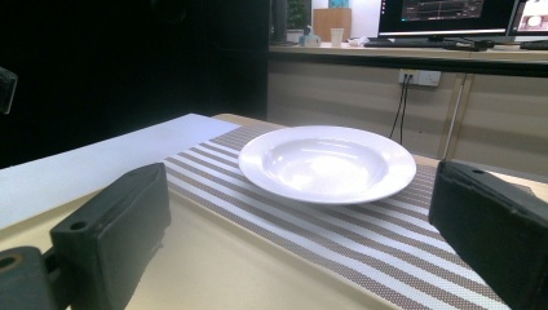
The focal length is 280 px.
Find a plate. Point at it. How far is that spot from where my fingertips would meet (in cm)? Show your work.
Where the fingertips would meet: at (295, 171), depth: about 11.2 cm
Plate: at (327, 164), depth: about 38.4 cm
Forward = object depth - fingertip depth = 38.4 - 11.2 = 27.2 cm
Right of the fingertips: about 6.5 cm
Down from the fingertips: about 0.7 cm
Straight-line distance = sqrt(forward^2 + right^2 + down^2) = sqrt(27.2^2 + 6.5^2 + 0.7^2) = 28.0 cm
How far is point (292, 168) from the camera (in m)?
0.379
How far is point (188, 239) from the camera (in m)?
0.264
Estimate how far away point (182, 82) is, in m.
1.515
